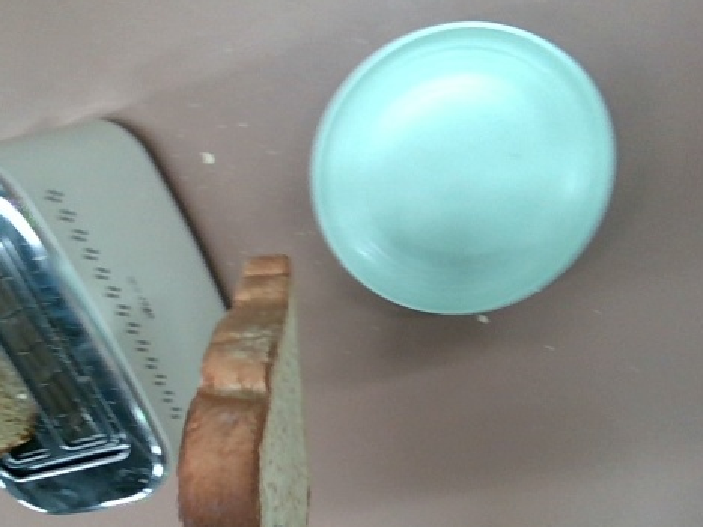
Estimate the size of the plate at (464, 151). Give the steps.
Real span ~ 20.0 cm
Opposite edges: (310, 167), (614, 167)
Span in pixels = 614 - 310 = 304 px
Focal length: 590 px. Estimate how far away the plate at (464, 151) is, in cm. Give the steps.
Depth = focal length * real span / span in pixels = 590 * 20.0 / 304 = 38.8 cm
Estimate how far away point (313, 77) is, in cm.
41.5
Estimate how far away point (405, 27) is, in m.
0.386
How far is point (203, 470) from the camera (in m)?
0.120
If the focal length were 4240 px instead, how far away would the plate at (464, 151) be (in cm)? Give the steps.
Depth = focal length * real span / span in pixels = 4240 * 20.0 / 304 = 278.9 cm
